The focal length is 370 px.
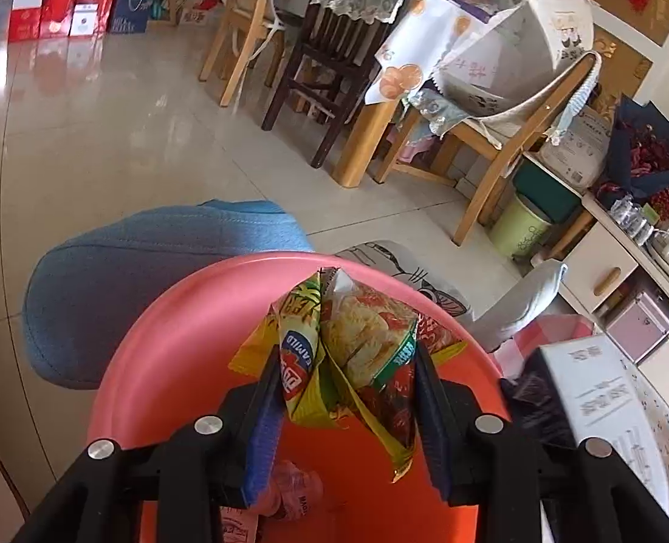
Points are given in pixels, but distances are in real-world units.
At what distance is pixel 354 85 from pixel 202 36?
197.2 centimetres

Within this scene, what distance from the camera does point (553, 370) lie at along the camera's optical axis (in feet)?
0.343

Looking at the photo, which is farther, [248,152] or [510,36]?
[248,152]

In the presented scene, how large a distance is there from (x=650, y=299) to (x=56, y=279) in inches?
62.32

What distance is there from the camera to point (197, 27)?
2.519 meters

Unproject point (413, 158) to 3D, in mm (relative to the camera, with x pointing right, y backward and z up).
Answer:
(381, -1723, 549)

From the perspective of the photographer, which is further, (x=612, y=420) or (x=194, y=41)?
(x=194, y=41)

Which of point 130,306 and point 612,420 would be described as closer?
point 612,420

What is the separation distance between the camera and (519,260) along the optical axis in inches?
58.23

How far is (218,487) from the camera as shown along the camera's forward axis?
63mm

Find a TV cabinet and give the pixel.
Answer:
[629,277]

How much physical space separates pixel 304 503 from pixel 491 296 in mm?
1149

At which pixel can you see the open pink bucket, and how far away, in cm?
(161, 344), 15.9 cm

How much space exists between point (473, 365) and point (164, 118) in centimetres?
152.5

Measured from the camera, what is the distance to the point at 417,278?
2.191 ft

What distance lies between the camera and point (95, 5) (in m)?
1.582

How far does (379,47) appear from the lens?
990mm

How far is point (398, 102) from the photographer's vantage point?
1.176m

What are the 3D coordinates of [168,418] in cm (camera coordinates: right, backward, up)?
(-8.8, -17.3, -7.8)
